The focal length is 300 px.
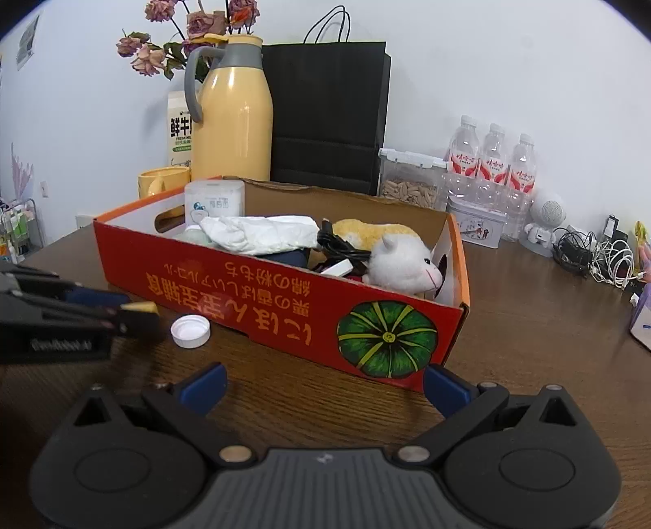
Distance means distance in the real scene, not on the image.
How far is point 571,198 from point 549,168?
89 millimetres

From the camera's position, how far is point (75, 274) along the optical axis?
27.4cm

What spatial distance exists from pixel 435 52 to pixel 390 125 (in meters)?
0.200

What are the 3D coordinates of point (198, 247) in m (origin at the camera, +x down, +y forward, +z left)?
(-0.031, 0.187, 0.085)

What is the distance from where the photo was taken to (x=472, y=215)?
46.0 cm

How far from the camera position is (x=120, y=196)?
83.8 cm

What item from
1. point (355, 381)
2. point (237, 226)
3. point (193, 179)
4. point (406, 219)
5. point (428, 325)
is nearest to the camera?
point (428, 325)

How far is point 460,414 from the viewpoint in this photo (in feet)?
0.227

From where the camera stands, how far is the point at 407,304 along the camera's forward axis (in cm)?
15.7

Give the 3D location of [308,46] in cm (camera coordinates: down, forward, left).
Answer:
(-45.7, 42.1, 3.3)

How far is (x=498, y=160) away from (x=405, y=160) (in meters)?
0.208

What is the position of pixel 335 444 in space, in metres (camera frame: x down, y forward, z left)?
(0.083, 0.153, -0.005)

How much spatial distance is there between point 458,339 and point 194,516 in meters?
0.248

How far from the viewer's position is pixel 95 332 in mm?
113

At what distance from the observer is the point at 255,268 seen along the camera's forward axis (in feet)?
0.589

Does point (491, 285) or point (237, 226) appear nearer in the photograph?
point (237, 226)

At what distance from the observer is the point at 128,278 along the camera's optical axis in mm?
241

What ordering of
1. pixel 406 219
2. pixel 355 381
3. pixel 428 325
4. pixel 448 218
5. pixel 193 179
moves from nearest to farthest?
pixel 428 325
pixel 355 381
pixel 448 218
pixel 406 219
pixel 193 179

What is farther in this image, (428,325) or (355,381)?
(355,381)

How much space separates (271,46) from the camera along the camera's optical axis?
1.431ft

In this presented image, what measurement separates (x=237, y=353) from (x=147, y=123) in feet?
2.837

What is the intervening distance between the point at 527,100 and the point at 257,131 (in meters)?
0.538

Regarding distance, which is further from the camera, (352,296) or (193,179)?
(193,179)
